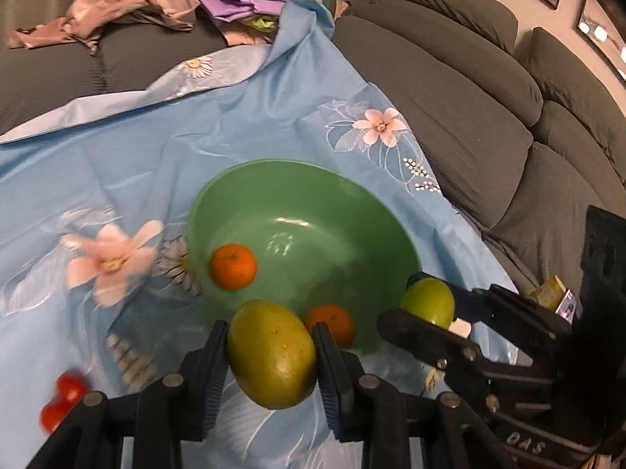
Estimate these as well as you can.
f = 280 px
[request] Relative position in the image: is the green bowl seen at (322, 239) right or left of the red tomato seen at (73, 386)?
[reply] Right.
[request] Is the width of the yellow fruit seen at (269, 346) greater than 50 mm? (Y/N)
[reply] N.
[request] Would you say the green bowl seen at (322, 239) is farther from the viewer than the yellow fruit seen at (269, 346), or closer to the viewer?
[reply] Farther.
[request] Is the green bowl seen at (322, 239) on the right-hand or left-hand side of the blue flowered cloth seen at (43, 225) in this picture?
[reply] Right.
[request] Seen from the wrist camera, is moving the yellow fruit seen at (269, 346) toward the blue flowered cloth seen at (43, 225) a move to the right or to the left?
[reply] Left.
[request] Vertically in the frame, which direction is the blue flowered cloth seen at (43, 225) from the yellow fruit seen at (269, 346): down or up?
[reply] Up.
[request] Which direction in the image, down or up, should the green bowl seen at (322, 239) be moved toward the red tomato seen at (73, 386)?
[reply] Down.
